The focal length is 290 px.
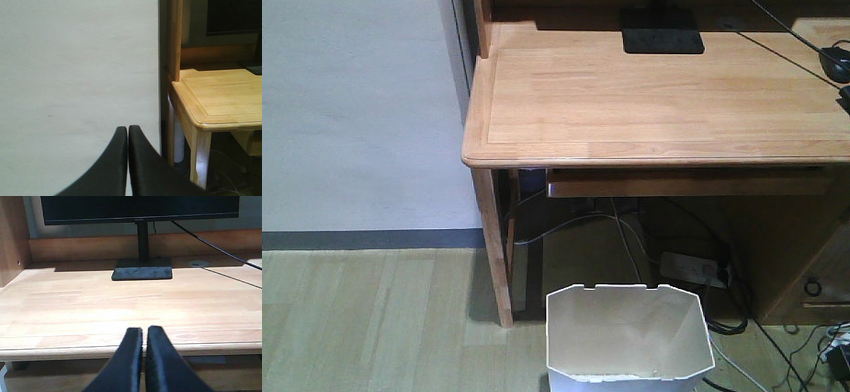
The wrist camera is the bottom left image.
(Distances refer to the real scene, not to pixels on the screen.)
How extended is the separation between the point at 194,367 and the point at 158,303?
6.77 inches

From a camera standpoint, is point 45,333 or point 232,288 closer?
point 45,333

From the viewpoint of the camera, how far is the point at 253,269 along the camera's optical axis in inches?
32.95

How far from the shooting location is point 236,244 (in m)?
0.96

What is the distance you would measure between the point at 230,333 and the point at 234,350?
3.8 centimetres

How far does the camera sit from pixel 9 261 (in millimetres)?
855

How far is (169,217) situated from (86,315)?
0.35 metres

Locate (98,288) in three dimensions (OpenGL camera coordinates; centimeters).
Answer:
(-8.6, 1.6, -78.1)

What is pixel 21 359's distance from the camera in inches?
21.85

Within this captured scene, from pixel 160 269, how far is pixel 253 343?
0.40m

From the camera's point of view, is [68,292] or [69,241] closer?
[68,292]

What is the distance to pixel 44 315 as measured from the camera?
664 millimetres

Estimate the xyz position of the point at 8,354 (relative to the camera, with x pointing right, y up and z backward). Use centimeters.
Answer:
(-21.8, -10.8, -55.2)

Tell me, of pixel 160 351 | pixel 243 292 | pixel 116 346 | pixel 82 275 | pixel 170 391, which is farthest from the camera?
pixel 82 275

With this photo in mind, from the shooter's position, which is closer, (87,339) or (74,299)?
(87,339)

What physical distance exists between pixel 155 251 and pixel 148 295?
0.30 m

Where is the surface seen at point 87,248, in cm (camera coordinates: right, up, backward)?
(-14.3, 15.4, -98.5)

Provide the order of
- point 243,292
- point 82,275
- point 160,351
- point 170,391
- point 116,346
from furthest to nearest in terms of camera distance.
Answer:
point 82,275 > point 243,292 > point 116,346 > point 160,351 > point 170,391

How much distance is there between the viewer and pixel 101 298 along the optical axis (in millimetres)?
721

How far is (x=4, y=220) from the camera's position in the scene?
0.83 m

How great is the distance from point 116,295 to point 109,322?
124 millimetres

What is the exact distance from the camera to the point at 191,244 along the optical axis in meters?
0.96

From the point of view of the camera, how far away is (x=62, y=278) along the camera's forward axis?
2.830 feet
